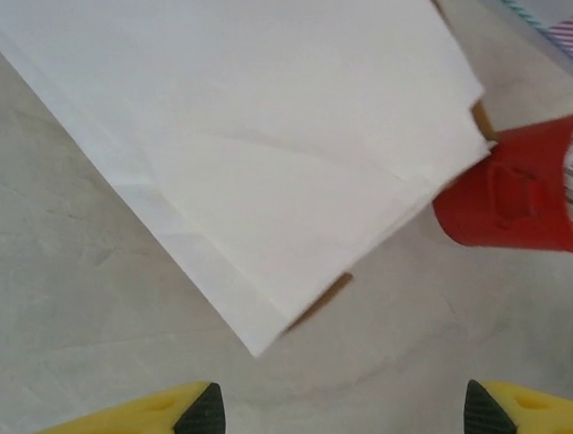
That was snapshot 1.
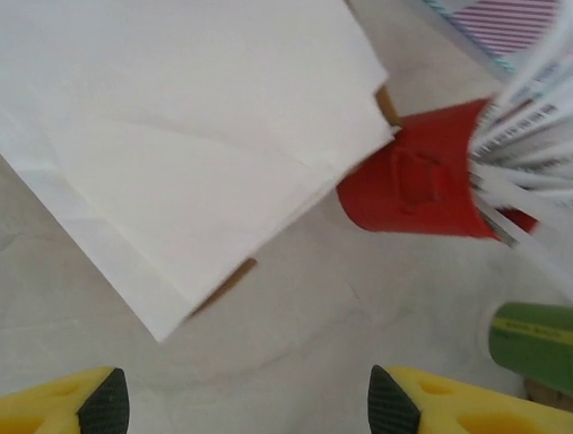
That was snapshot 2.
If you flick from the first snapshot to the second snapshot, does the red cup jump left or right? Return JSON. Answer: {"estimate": "left"}
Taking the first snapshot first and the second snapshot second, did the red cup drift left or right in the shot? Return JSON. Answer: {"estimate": "left"}
